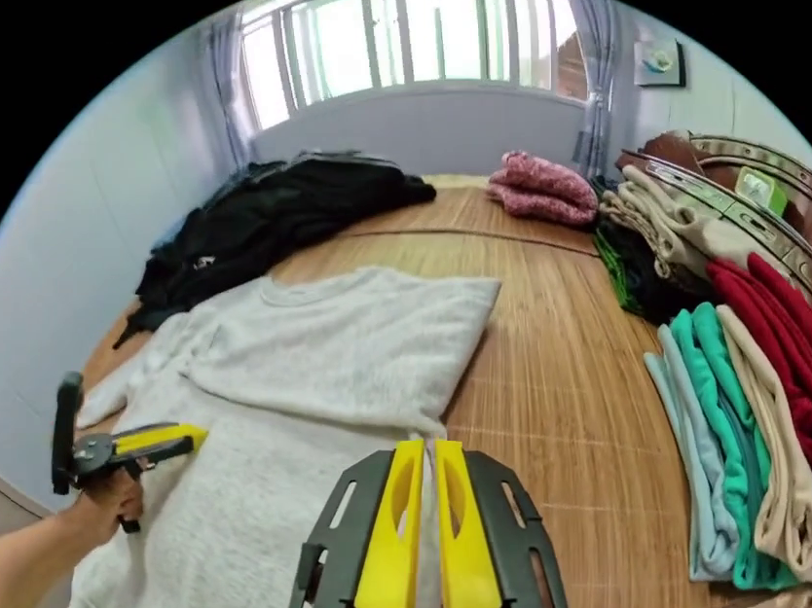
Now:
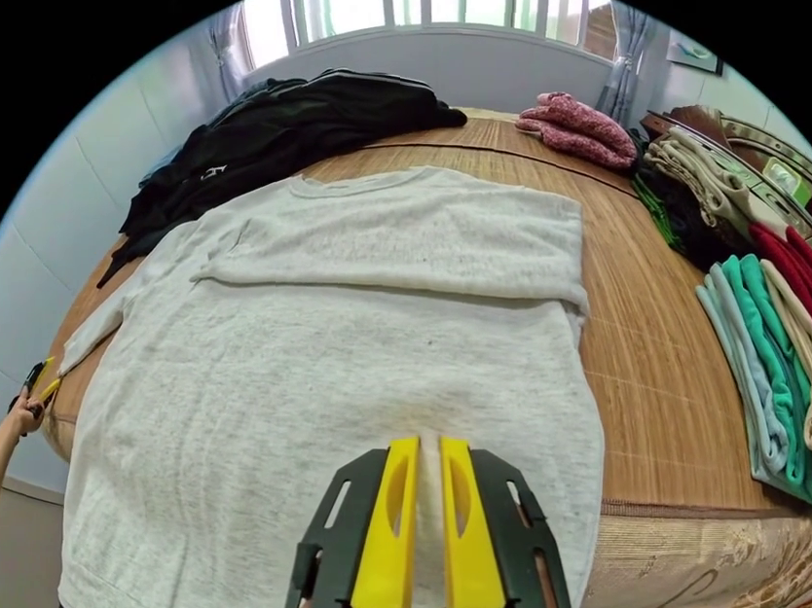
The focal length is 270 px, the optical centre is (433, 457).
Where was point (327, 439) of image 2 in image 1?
[237, 544]
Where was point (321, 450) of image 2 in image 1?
[233, 552]
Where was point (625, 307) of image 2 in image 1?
[531, 408]
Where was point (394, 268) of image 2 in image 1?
[301, 397]
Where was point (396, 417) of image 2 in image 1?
[279, 535]
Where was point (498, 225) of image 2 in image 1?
[401, 337]
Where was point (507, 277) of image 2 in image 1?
[386, 404]
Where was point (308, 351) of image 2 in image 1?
[234, 470]
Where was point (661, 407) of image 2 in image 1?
[545, 523]
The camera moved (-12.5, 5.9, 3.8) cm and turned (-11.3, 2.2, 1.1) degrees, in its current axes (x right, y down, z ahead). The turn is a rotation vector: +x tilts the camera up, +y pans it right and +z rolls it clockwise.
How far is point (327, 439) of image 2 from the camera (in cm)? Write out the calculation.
Match in image 1: (237, 544)
Lens distortion: too large to triangulate
Estimated depth ≈ 18.4 cm
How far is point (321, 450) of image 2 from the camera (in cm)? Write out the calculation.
Match in image 1: (233, 552)
Lens distortion: too large to triangulate
Estimated depth ≈ 18.2 cm
